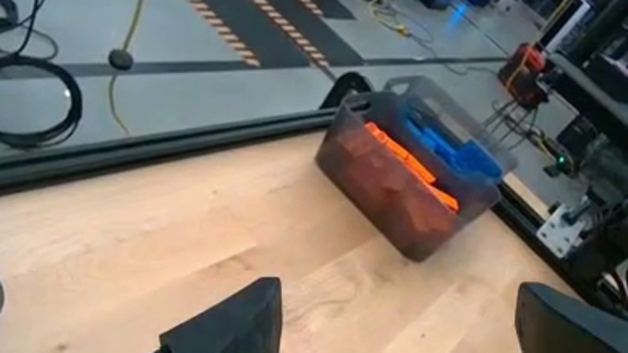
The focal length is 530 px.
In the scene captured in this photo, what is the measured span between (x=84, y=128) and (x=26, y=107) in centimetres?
16.0

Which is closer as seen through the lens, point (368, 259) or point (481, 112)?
point (368, 259)

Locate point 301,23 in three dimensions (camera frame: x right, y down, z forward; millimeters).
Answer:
(-64, -901, 3208)

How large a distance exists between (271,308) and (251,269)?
360 millimetres

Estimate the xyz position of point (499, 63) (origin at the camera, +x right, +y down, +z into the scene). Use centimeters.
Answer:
(173.2, -104.2, 486.7)

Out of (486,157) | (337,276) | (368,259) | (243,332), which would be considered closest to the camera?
(243,332)

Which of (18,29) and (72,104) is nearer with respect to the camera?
(72,104)

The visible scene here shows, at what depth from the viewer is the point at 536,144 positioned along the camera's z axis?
3.592 meters

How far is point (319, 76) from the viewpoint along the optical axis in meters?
2.776

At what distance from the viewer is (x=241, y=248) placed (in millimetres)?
462

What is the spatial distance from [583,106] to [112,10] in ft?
6.082

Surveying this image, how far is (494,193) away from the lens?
643mm

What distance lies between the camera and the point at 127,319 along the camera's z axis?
0.360 metres

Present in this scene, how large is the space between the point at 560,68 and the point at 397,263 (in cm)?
88.1

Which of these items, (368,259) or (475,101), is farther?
(475,101)

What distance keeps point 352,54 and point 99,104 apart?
182.6 cm

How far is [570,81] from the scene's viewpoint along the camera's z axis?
1.198 m

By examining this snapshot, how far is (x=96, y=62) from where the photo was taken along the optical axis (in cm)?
193.5

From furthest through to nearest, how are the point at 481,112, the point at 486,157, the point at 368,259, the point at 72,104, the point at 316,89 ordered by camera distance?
the point at 481,112 > the point at 316,89 > the point at 72,104 > the point at 486,157 > the point at 368,259

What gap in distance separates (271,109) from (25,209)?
75.88 inches

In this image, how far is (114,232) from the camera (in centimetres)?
41.0

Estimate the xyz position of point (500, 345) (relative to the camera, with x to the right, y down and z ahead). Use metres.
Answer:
(0.202, 0.182, 0.540)

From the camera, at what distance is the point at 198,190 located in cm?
48.9
